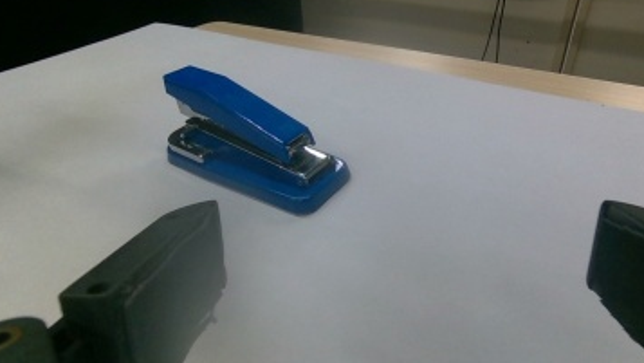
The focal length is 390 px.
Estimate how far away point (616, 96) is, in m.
0.368
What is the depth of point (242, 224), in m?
0.223
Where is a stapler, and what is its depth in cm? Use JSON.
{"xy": [240, 143], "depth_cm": 24.7}
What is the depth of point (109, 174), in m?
0.271
